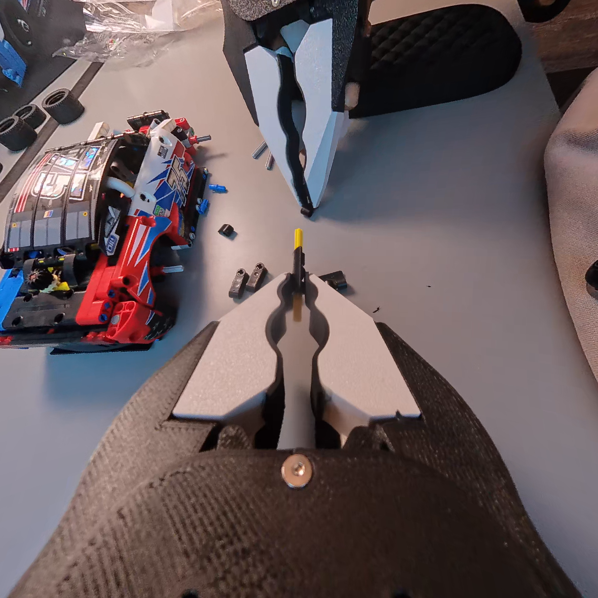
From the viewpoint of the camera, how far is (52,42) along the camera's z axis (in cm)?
41.1

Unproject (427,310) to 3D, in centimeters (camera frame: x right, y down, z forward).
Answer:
(8.2, 0.7, 16.0)

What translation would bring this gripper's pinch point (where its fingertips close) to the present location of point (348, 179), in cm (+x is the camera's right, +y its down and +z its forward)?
(4.2, -8.9, 6.4)

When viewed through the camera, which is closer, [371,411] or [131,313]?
[371,411]

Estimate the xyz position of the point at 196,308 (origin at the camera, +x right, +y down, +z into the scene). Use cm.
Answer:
(-7.9, 0.8, 19.4)

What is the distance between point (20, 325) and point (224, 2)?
9.40 inches

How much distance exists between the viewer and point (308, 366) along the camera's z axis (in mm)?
161

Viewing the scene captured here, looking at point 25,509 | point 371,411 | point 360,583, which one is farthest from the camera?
point 25,509

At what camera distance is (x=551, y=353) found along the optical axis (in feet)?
0.453

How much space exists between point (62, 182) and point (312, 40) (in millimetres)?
184

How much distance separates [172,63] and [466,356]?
52.4 cm

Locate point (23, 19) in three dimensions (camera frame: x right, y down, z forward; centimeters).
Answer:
(-41.5, -42.0, 37.7)

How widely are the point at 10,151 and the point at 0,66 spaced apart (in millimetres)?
140

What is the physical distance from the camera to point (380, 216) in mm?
196

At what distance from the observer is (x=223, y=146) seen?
0.268m

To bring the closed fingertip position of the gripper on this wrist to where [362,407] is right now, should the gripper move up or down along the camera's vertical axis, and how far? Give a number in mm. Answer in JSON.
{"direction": "down", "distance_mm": 43}

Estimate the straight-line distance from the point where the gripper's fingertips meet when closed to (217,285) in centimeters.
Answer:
8.0

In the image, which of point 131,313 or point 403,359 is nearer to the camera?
point 403,359

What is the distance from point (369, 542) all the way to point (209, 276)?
7.57 inches

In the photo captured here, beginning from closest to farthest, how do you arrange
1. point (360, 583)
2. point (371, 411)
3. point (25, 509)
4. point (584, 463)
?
point (360, 583), point (371, 411), point (584, 463), point (25, 509)

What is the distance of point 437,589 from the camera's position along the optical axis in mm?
37

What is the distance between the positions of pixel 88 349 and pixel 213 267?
106 mm

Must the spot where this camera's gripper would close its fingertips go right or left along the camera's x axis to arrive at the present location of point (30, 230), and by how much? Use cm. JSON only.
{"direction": "left", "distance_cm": 17.8}

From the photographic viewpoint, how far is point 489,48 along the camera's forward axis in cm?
21.6

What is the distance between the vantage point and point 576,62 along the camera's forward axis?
3.867 feet

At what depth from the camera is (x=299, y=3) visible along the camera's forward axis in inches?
5.46

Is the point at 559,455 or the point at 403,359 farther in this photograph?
the point at 559,455
